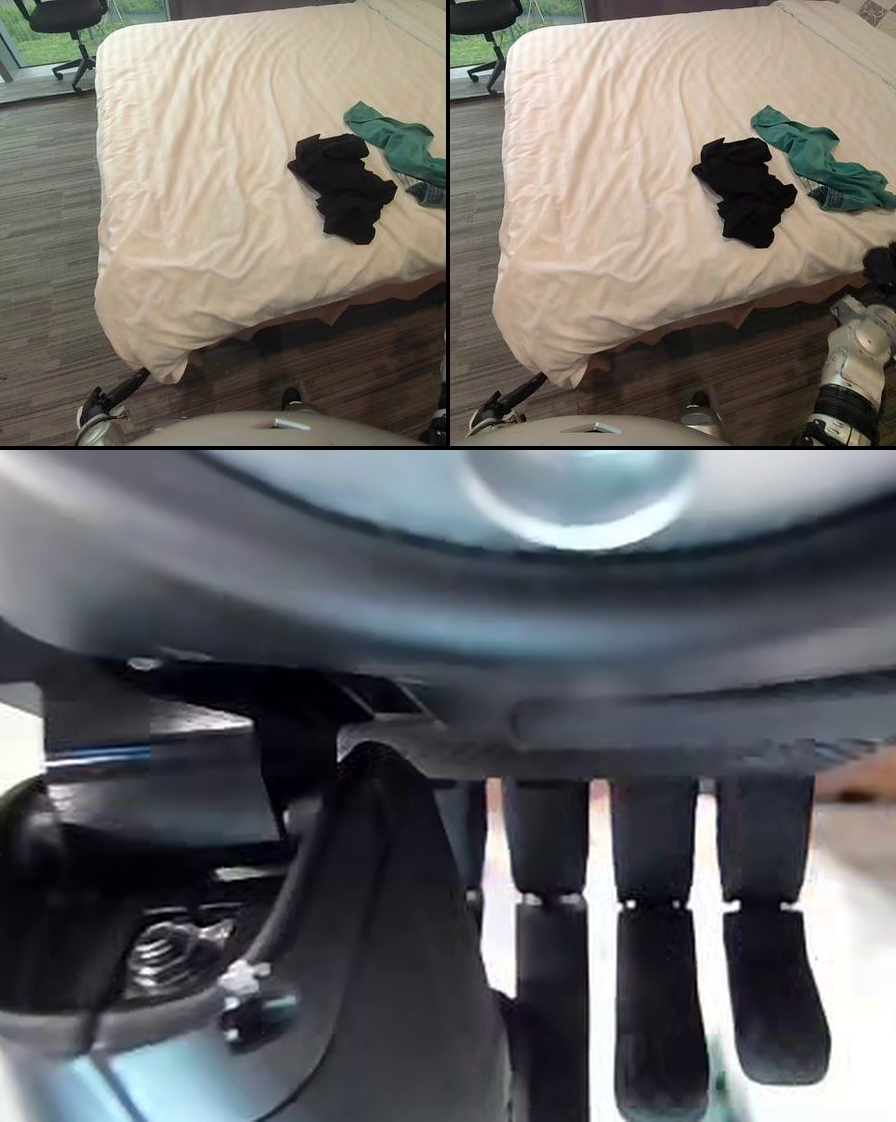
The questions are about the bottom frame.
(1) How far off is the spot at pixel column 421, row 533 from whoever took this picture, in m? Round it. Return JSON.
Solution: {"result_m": 0.05}
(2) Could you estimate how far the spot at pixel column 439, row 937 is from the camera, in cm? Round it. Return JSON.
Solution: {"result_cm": 7}
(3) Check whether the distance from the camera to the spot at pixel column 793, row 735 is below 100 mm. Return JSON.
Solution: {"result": true}
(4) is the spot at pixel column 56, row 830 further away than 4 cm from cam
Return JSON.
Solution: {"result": true}
